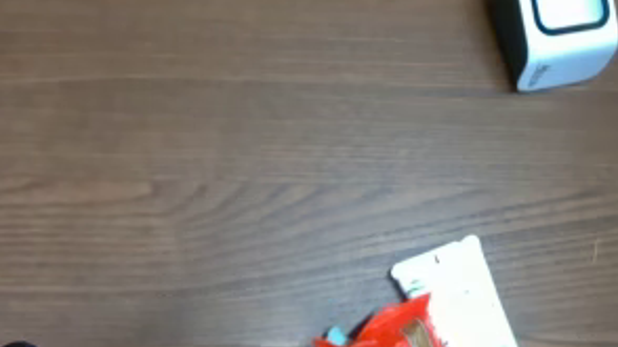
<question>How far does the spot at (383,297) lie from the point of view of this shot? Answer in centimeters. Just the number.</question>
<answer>53.2</answer>
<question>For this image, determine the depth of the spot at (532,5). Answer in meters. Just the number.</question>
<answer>0.540</answer>
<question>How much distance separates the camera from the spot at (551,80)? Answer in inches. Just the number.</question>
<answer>23.0</answer>
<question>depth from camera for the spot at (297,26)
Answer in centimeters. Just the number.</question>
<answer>60.0</answer>
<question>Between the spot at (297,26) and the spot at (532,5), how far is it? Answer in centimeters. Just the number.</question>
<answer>20.3</answer>
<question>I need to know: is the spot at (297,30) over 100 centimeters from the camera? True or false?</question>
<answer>False.</answer>
